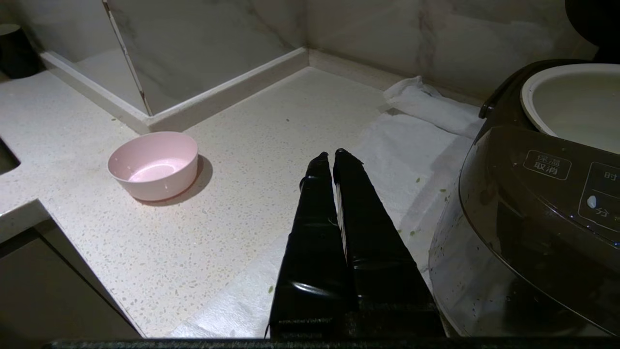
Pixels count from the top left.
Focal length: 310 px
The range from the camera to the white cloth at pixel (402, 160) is 48cm.
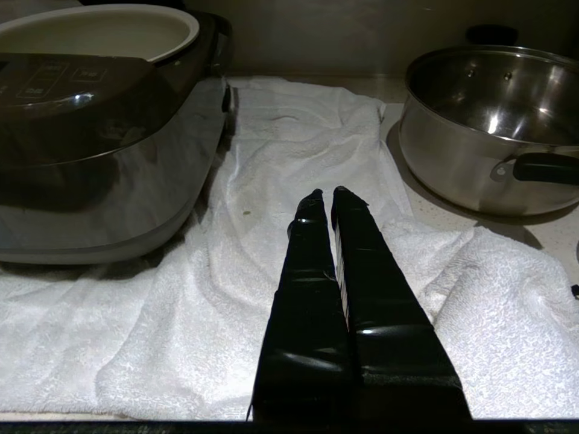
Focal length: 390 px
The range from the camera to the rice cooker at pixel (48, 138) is 26cm.
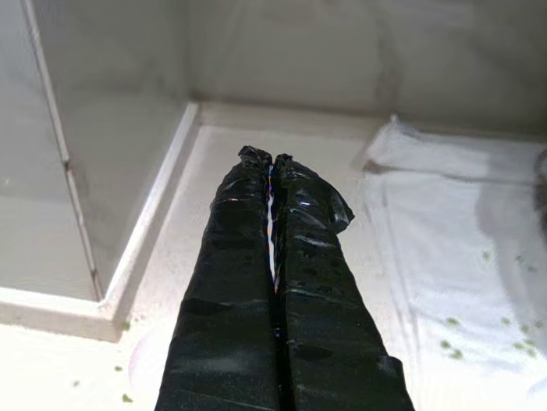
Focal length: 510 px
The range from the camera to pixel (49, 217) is 42cm.
